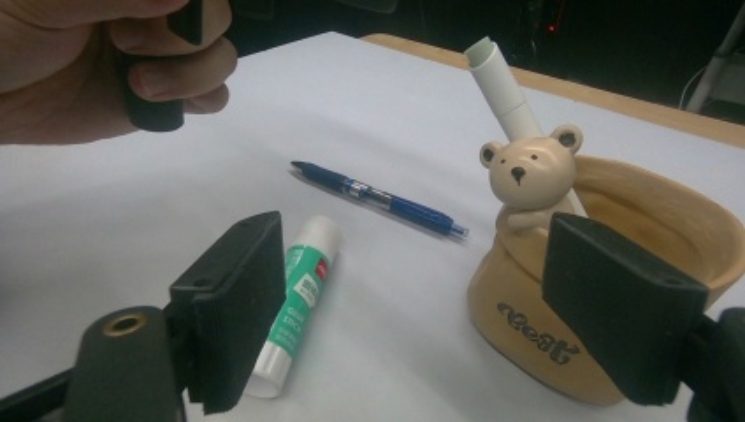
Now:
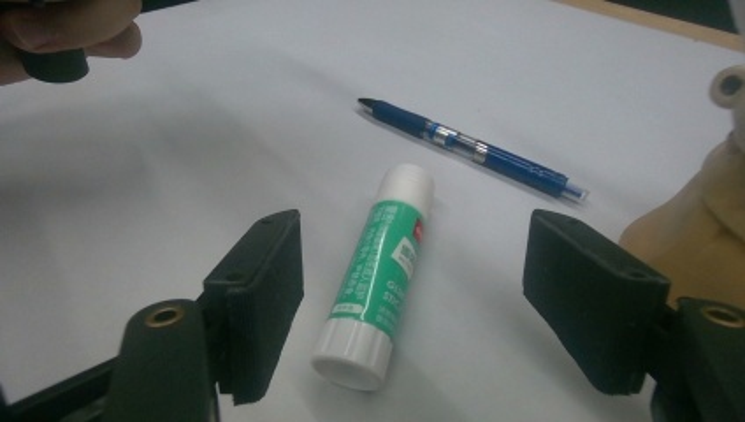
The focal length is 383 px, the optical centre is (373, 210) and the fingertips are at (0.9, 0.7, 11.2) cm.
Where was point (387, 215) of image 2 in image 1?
[294, 257]
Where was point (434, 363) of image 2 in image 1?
[328, 373]
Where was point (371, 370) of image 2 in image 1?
[272, 380]
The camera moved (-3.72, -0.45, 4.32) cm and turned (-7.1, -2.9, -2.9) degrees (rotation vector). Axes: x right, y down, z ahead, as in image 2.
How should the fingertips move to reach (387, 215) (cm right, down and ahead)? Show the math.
Match in image 1: (294, 257)
Lens distortion: small
Corrected for the turn = (294, 257) rotated by (7.1, 2.9, 2.9) degrees = (313, 206)
Shift in x = 313 - 387 = -74 px
Pixels from centre = 313 - 373 = -60 px
Depth = (focal length * move right - pixels from centre * move ahead) / shift = (383 * (-3.72) - (-60) * 4.32) / (-74) = (-1424.76 - (-259.2)) / (-74) = -1165.56 / (-74) = 15.8 cm
Right of the camera = (x - centre x) * depth / focal length = (387 - 373) * 15.8 / 383 = 0.6 cm
Down from the camera = (y - centre y) * depth / focal length = (215 - 210) * 15.8 / 383 = 0.2 cm
Offset = (right, down, depth) - fingertips = (0.6, 0.2, 15.8) - (0.9, 0.7, 11.2) = (-0.3, -0.5, 4.6) cm
Between the fingers? no
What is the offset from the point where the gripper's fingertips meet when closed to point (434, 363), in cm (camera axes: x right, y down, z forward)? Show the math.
Match in image 1: (328, 373)
Lens distortion: small
Corrected for the turn = (328, 373) rotated by (7.1, 2.9, 2.9) degrees = (342, 317)
Shift in x = 342 - 434 = -92 px
Pixels from centre = 342 - 373 = -31 px
Depth = (focal length * move right - pixels from centre * move ahead) / shift = (383 * (-3.72) - (-31) * 4.32) / (-92) = (-1424.76 - (-133.92)) / (-92) = -1290.84 / (-92) = 14.0 cm
Right of the camera = (x - centre x) * depth / focal length = (434 - 373) * 14.0 / 383 = 2.2 cm
Down from the camera = (y - centre y) * depth / focal length = (363 - 210) * 14.0 / 383 = 5.6 cm
Offset = (right, down, depth) - fingertips = (2.2, 5.6, 14.0) - (0.9, 0.7, 11.2) = (1.3, 4.9, 2.8) cm
Between the fingers? no
